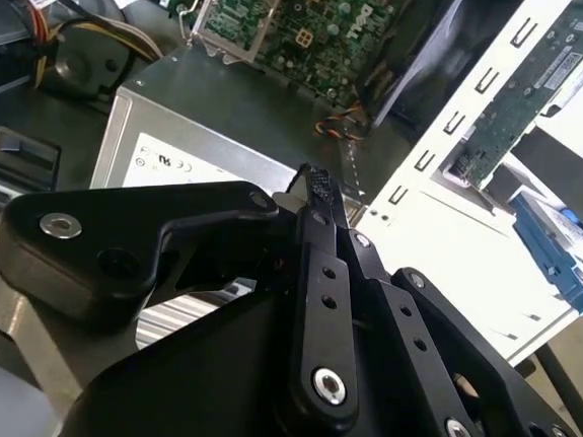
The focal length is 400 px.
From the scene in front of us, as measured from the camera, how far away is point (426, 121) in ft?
0.617

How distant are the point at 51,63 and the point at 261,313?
33.7 centimetres

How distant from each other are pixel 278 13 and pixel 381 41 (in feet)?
0.288

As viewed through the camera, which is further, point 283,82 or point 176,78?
point 283,82

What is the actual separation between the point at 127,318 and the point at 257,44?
0.265 meters

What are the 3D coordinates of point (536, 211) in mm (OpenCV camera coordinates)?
(211, -6, 336)

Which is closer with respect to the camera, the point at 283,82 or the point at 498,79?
the point at 498,79

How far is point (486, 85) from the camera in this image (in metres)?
0.172

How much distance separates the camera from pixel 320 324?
7.5 cm

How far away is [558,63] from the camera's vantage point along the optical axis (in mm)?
267

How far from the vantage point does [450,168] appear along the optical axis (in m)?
0.336

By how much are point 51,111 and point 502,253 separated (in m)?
0.461

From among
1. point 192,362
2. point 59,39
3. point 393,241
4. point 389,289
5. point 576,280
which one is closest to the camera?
point 192,362

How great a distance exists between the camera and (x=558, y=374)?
1.419 meters

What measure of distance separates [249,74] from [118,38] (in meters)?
0.111

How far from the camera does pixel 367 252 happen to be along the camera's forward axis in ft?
0.389

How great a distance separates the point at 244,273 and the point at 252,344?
0.139 ft

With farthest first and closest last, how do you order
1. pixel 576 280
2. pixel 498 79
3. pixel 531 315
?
pixel 531 315, pixel 576 280, pixel 498 79

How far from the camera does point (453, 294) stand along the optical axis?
1.546 feet

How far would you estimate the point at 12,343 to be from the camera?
73 millimetres

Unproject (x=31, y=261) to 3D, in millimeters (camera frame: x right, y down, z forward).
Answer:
(-42, 7, 66)

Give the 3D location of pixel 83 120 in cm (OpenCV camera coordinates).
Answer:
(-17.6, -8.3, 34.0)

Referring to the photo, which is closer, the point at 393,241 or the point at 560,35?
the point at 560,35
